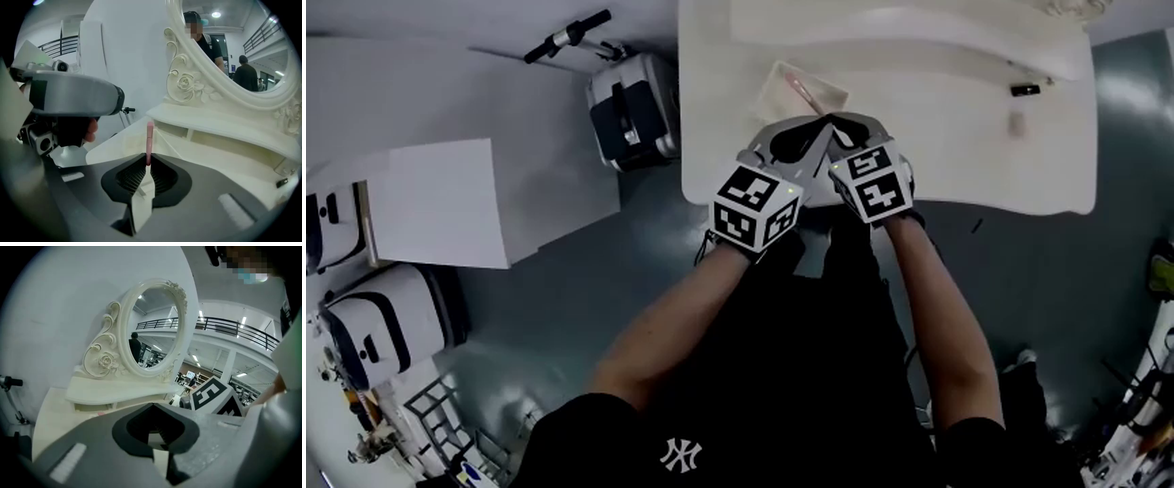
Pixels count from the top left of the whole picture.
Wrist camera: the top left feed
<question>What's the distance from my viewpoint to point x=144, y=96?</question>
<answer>Point x=144, y=96 has a depth from the camera of 46.1 centimeters.</answer>
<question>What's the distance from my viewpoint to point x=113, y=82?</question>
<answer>Point x=113, y=82 has a depth from the camera of 64.5 centimeters.</answer>
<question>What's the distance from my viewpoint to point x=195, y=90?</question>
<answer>Point x=195, y=90 has a depth from the camera of 22.8 centimeters.</answer>
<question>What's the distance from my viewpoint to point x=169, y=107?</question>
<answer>Point x=169, y=107 has a depth from the camera of 29.5 centimeters.</answer>
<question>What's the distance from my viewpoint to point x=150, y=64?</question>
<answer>Point x=150, y=64 has a depth from the camera of 32.8 centimeters.</answer>
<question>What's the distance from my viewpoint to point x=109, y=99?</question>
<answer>Point x=109, y=99 has a depth from the camera of 4.1 centimeters.</answer>
